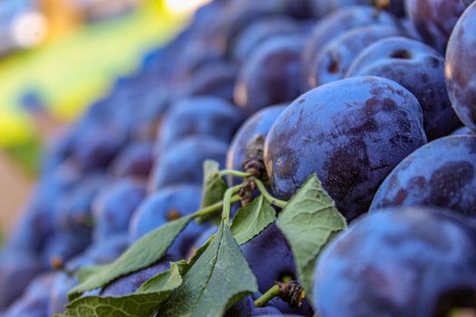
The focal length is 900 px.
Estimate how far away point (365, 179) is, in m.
0.228
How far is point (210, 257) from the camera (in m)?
0.226
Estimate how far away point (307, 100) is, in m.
0.237
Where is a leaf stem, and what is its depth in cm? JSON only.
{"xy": [215, 207], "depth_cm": 26.4}
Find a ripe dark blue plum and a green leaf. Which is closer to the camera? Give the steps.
Ripe dark blue plum: pixel (344, 139), depth ≈ 22.9 cm
Green leaf: pixel (132, 257), depth ≈ 25.9 cm
Depths: 22.9 < 25.9
Answer: ripe dark blue plum
